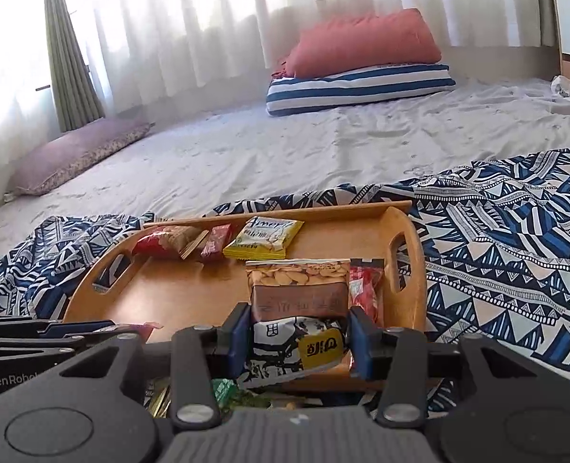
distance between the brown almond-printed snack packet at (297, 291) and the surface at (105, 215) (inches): 25
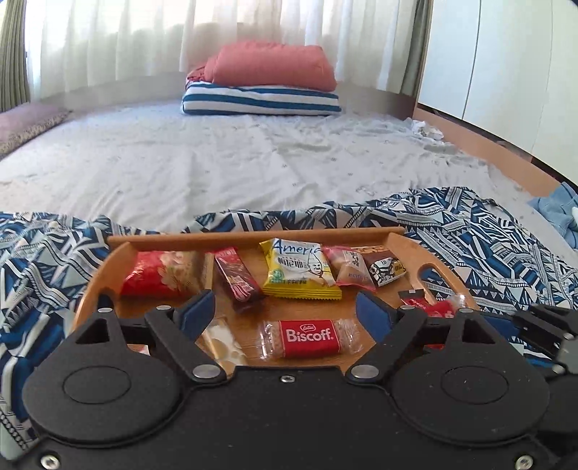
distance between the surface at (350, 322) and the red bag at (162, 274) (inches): 7
